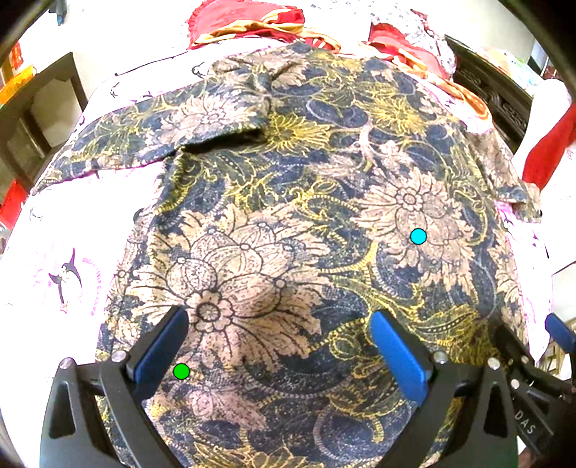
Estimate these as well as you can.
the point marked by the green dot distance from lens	11.4 centimetres.
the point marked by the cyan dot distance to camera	16.5 centimetres.
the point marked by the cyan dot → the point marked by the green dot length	21.0 centimetres.
